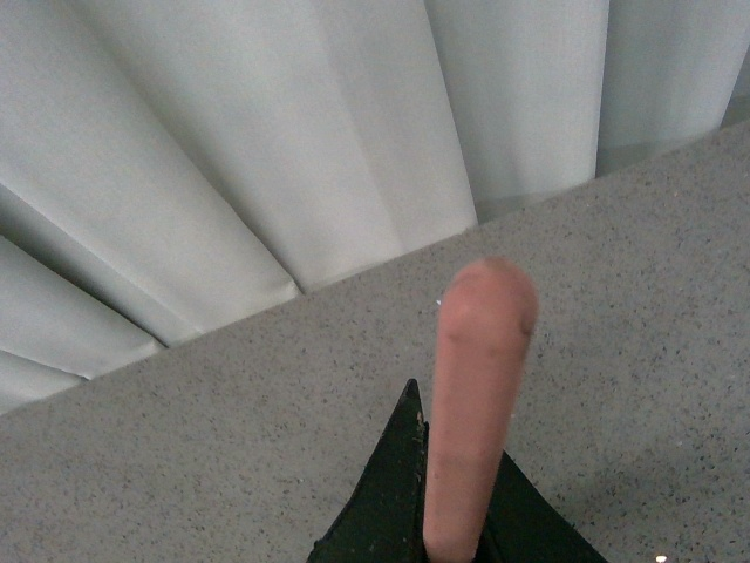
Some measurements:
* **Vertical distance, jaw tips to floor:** 21.9 centimeters
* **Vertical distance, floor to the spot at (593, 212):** 0.0 centimeters
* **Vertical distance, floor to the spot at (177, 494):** 0.0 centimeters
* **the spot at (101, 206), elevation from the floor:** 16.4 centimeters
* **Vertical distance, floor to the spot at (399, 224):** 3.7 centimeters
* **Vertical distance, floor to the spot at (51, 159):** 20.2 centimeters
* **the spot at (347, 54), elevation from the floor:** 18.2 centimeters
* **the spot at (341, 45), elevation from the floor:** 18.8 centimeters
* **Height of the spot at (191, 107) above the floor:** 17.8 centimeters
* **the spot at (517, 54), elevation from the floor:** 12.1 centimeters
